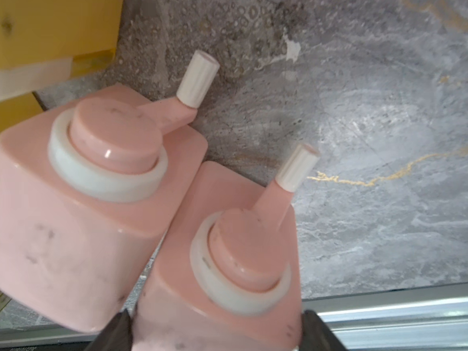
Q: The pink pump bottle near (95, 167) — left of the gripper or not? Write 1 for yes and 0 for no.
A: 1
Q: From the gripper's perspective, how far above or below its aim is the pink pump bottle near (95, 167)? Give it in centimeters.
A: up by 5.6 cm
